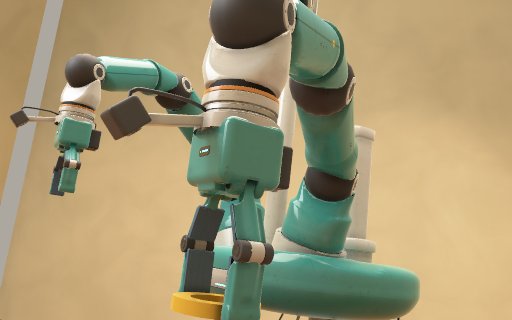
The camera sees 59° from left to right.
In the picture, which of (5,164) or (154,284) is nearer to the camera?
(154,284)

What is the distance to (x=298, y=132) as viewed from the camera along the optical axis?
9.726ft

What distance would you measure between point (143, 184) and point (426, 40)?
2.09 m

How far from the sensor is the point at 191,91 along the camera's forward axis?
1121 mm

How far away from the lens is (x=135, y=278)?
9.842 ft

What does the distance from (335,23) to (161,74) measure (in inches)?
90.20

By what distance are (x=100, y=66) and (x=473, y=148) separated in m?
2.42

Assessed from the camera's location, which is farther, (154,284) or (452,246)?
(154,284)

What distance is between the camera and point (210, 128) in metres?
0.35

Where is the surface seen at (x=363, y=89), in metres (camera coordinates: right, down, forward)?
(0.689, -0.452, 2.928)

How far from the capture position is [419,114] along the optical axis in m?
2.81

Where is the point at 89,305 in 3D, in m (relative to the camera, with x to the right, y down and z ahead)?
(-1.105, 0.965, 3.032)

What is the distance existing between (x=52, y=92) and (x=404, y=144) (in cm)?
258.8

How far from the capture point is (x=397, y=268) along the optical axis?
3.192 ft

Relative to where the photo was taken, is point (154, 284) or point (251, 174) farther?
point (154, 284)

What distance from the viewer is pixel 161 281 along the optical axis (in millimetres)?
2954

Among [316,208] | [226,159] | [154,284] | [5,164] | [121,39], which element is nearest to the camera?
[226,159]

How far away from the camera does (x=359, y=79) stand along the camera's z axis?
9.676 ft

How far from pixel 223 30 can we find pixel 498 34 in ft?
9.68

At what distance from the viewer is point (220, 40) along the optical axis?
1.249 ft

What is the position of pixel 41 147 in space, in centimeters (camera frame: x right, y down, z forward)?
(-159.4, -9.3, 339.6)

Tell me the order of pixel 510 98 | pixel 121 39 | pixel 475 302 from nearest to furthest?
pixel 475 302 → pixel 510 98 → pixel 121 39

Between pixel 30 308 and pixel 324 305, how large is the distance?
2.91 meters
